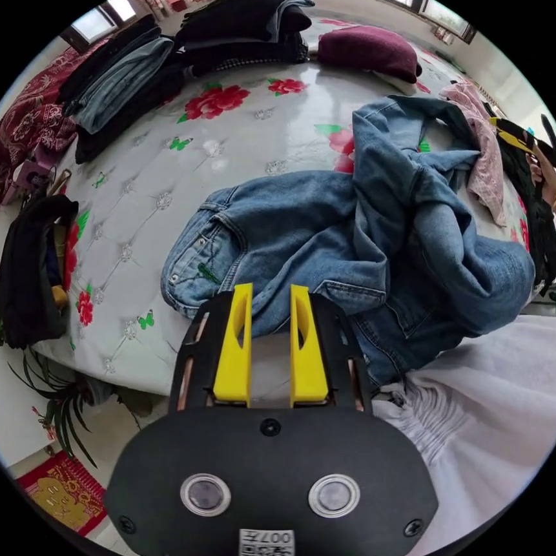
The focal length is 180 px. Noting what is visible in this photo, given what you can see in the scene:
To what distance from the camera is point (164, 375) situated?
22.4 cm

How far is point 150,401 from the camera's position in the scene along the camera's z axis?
0.667 m

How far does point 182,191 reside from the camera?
24.2 cm

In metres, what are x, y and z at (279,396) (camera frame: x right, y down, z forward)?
(0.002, 0.159, 0.214)

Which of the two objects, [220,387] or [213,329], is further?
[213,329]

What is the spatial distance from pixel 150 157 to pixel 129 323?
0.306 m

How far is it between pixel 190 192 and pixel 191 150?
92mm

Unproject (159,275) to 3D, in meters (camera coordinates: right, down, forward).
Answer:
(-0.175, -0.005, 0.236)

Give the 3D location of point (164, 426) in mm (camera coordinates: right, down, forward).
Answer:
(-37, 47, 39)

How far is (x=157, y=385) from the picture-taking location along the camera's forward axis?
0.227 meters

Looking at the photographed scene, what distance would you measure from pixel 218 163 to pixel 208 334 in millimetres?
267

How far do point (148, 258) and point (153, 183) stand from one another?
135 mm

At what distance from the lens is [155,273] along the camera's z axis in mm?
237

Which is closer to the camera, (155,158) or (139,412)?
(155,158)

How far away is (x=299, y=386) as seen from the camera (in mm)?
62

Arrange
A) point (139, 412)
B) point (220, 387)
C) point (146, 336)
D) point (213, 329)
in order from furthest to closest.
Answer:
point (139, 412) → point (146, 336) → point (213, 329) → point (220, 387)

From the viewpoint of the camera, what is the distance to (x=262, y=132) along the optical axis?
9.53 inches

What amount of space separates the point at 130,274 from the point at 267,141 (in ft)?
1.004

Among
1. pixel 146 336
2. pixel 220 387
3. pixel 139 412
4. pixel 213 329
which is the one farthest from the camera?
pixel 139 412

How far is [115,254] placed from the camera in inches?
9.61

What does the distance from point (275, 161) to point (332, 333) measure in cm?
25.1

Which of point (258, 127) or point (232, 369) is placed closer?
point (232, 369)

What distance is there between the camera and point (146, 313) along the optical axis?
9.14 inches
